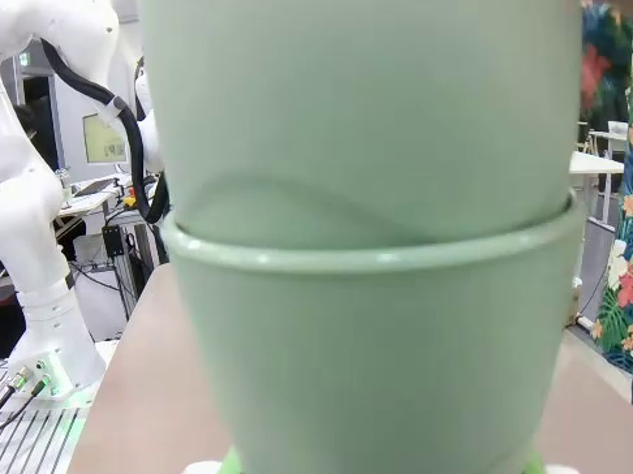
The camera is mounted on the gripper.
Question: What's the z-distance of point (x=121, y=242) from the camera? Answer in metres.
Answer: Depth: 2.408 m.

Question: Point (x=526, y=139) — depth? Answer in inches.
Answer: Its depth is about 2.2 in.

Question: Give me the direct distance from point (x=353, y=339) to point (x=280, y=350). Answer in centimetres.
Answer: About 1.1 cm.

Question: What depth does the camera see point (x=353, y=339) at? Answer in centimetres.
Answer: I'd say 6.0 cm.

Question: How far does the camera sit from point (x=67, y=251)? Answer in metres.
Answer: That's 2.558 m.

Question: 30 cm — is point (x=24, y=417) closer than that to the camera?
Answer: no

